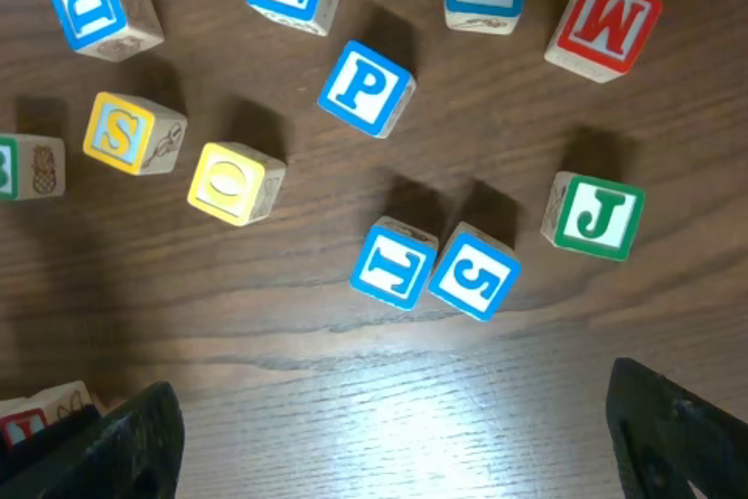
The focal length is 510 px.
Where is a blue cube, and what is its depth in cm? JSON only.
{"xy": [369, 90], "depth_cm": 20.7}
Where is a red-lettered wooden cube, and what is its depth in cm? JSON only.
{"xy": [613, 13], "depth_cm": 18.9}
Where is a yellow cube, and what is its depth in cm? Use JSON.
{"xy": [137, 129], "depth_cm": 22.6}
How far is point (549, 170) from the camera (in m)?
0.231
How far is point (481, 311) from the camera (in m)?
0.215
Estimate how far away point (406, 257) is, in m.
0.216
